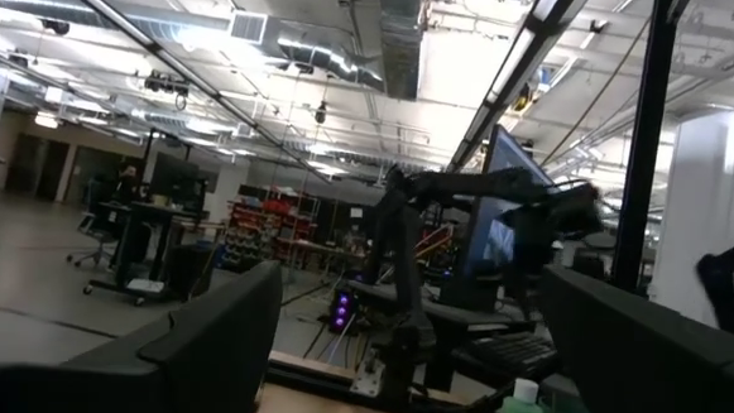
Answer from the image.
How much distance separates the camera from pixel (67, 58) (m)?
4.18 metres.
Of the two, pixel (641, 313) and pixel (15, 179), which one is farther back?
Pixel (15, 179).
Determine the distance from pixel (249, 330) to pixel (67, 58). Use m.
5.31 metres.
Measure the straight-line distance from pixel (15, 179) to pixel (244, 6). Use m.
3.46 metres.
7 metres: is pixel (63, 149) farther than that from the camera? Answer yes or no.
No.
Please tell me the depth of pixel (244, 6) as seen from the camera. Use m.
3.15 metres.
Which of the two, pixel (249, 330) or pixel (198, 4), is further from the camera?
Pixel (198, 4).
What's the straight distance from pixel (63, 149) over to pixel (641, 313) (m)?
5.77 metres.
